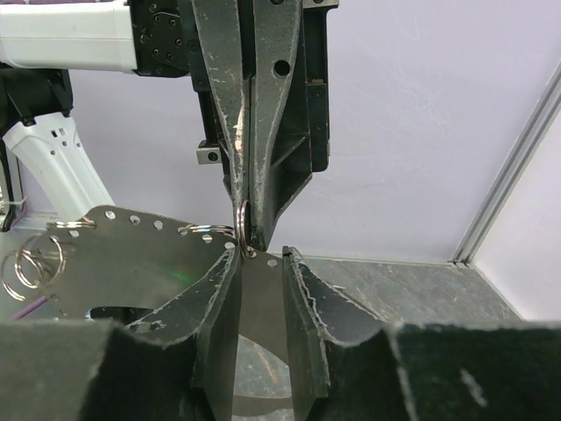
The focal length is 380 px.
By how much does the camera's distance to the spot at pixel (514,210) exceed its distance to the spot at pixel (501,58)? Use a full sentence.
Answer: The difference in camera distance, the spot at pixel (514,210) minus the spot at pixel (501,58), is 13.1 cm.
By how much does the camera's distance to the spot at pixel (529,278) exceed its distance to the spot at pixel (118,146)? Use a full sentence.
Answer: The difference in camera distance, the spot at pixel (529,278) minus the spot at pixel (118,146), is 10.7 cm.
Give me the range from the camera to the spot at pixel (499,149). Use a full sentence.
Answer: The camera is separated from the spot at pixel (499,149) by 83.5 cm.
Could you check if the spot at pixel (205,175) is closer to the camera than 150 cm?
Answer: Yes
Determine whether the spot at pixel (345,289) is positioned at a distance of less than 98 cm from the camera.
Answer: Yes
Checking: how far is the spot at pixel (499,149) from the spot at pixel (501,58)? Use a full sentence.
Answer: Taking depth into account, the spot at pixel (499,149) and the spot at pixel (501,58) are 19.7 cm apart.
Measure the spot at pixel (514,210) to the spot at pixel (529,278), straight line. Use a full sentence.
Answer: The spot at pixel (514,210) and the spot at pixel (529,278) are 15.2 cm apart.
